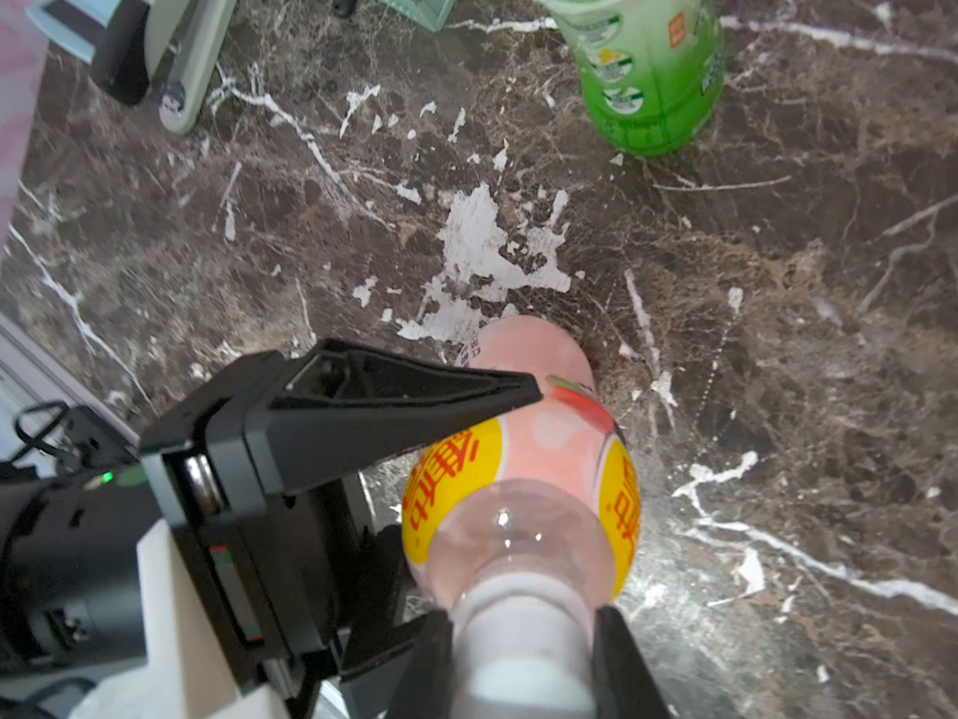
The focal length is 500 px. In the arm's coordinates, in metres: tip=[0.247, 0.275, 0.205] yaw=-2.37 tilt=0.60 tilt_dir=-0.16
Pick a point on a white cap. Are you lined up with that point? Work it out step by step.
White cap: at (523, 689)
Spot straight below the gripper: (524, 640)
Gap right in the image ≈ 0.004 m
Gap up in the image ≈ -0.001 m
Image right, in the arm's axes = (cos(yaw), sin(yaw)) = (cos(-2.37), sin(-2.37)) = (-0.717, -0.697)
Image up, in the arm's axes = (-sin(yaw), cos(yaw)) = (0.697, -0.717)
Move = gap right × image right + gap up × image up = 0.004 × (-0.717, -0.697) + (-0.001) × (0.697, -0.717) = (-0.004, -0.002) m
Target = tip + move = (0.247, 0.275) + (-0.004, -0.002) = (0.243, 0.273) m
Distance to move = √((-0.004)² + (-0.002)²) = 0.004 m
Lined up (within 0.02 m)? 0.004 < 0.02, so yes
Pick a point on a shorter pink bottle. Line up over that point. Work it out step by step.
Shorter pink bottle: at (523, 495)
Spot straight below the gripper: (524, 640)
Gap right in the image ≈ -0.011 m
Gap up in the image ≈ 0.019 m
Image right, in the arm's axes = (cos(yaw), sin(yaw)) = (cos(-2.37), sin(-2.37)) = (-0.717, -0.697)
Image up, in the arm's axes = (-sin(yaw), cos(yaw)) = (0.697, -0.717)
Move = gap right × image right + gap up × image up = -0.011 × (-0.717, -0.697) + 0.019 × (0.697, -0.717) = (0.021, -0.006) m
Target = tip + move = (0.247, 0.275) + (0.021, -0.006) = (0.268, 0.269) m
Distance to move = √(0.021² + (-0.006)²) = 0.022 m
Lined up to begin with (within 0.02 m)? 0.022 ≥ 0.02, so no
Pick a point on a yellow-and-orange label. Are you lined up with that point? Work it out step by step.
Yellow-and-orange label: at (459, 464)
Spot straight below the gripper: (524, 640)
Gap right in the image ≈ -0.031 m
Gap up in the image ≈ 0.024 m
Image right, in the arm's axes = (cos(yaw), sin(yaw)) = (cos(-2.37), sin(-2.37)) = (-0.717, -0.697)
Image up, in the arm's axes = (-sin(yaw), cos(yaw)) = (0.697, -0.717)
Move = gap right × image right + gap up × image up = -0.031 × (-0.717, -0.697) + 0.024 × (0.697, -0.717) = (0.039, 0.004) m
Target = tip + move = (0.247, 0.275) + (0.039, 0.004) = (0.286, 0.279) m
Distance to move = √(0.039² + 0.004²) = 0.039 m
Lined up (within 0.02 m)? 0.039 ≥ 0.02, so no
